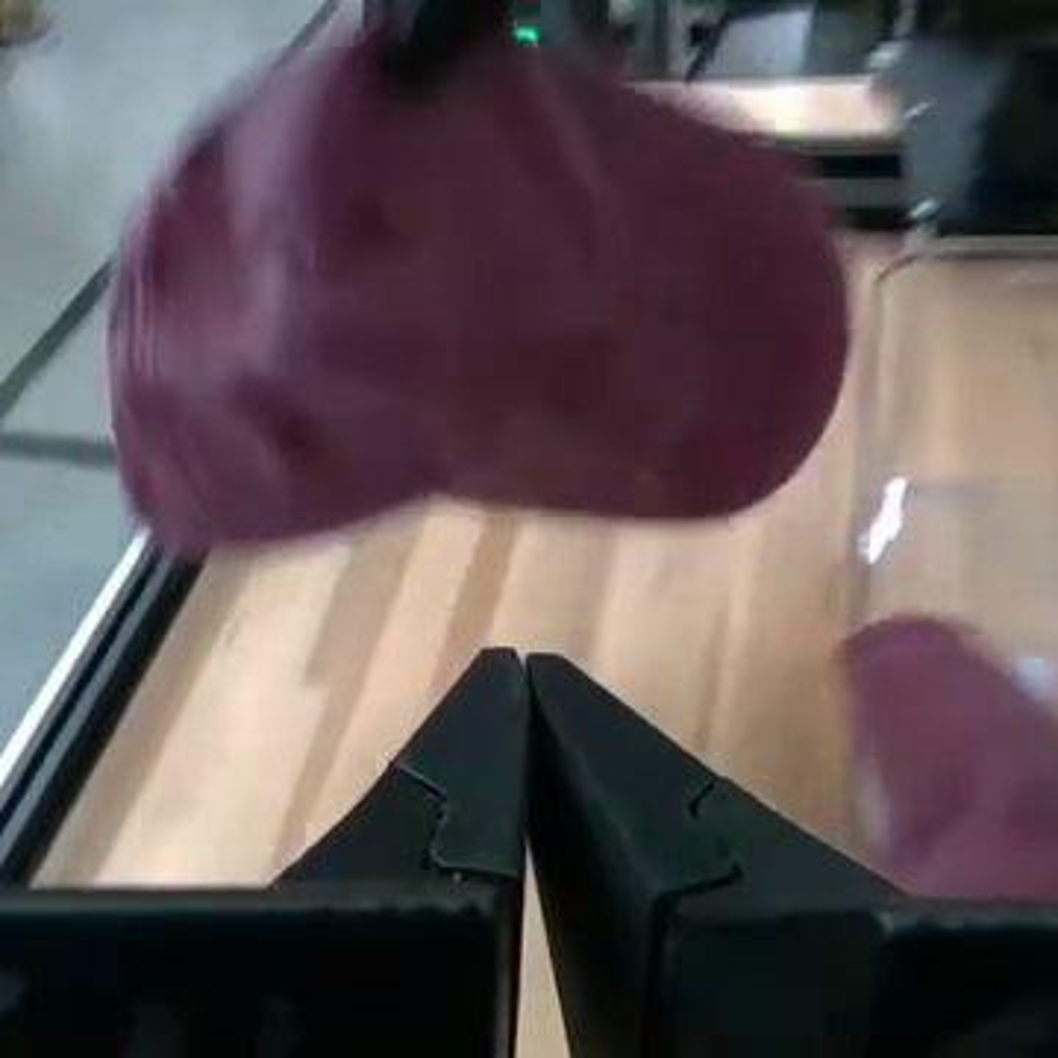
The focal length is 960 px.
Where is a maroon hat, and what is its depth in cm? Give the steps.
Pixel: (483, 289)
Endpoints: (116, 301), (834, 255)
Size in the image = sqrt((834 - 116)^2 + (301 - 255)^2) = 719 px
Real size: about 19.1 cm
Distance from the camera = focal length * real size / size in the image = 960 * 19.1 / 719 = 25.5 cm
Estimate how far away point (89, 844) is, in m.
0.36
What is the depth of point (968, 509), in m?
0.39
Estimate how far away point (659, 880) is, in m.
0.06
